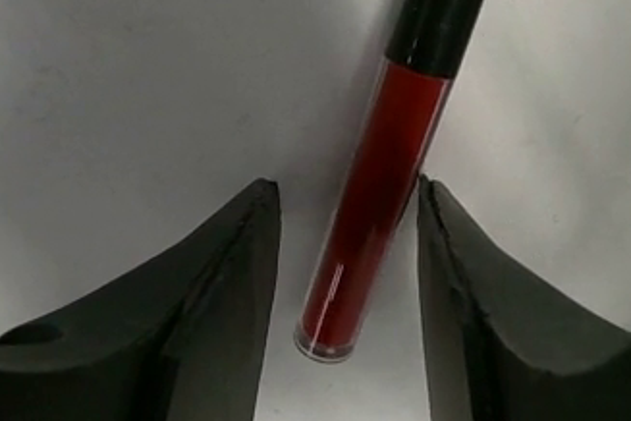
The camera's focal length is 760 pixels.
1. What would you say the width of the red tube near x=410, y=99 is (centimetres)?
1.2 centimetres
